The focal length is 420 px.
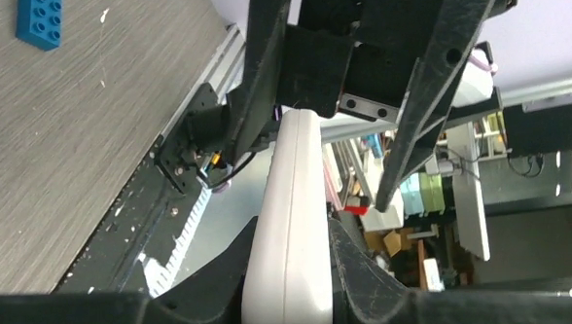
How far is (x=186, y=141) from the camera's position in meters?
0.600

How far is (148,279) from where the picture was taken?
19.29 inches

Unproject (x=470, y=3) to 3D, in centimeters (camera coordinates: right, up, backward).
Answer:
(8.6, 7.4, -19.2)

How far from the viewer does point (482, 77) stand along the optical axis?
49.2 cm

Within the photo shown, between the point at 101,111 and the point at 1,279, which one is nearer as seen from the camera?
the point at 1,279

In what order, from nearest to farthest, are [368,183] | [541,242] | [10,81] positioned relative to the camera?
[10,81], [368,183], [541,242]

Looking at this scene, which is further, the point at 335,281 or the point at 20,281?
the point at 20,281

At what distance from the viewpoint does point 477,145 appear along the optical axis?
3.211ft

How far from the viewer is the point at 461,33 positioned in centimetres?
19.4

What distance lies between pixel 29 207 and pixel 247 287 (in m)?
0.376

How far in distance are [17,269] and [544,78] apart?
887 mm

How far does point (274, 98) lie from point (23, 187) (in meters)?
0.266

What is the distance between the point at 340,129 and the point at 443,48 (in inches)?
28.89

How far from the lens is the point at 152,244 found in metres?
0.508

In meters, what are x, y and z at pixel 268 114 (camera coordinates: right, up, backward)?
(-0.010, 0.027, -0.243)

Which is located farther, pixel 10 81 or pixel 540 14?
pixel 540 14

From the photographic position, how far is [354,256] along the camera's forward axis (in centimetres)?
10.1

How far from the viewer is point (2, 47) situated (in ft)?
1.260

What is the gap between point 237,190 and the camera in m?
0.729

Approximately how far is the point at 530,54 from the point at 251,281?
34.08 inches

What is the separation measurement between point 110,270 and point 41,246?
82 mm

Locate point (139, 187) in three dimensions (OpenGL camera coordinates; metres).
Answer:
(-0.176, -0.031, -0.511)

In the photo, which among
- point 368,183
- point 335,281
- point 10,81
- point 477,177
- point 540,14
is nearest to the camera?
point 335,281
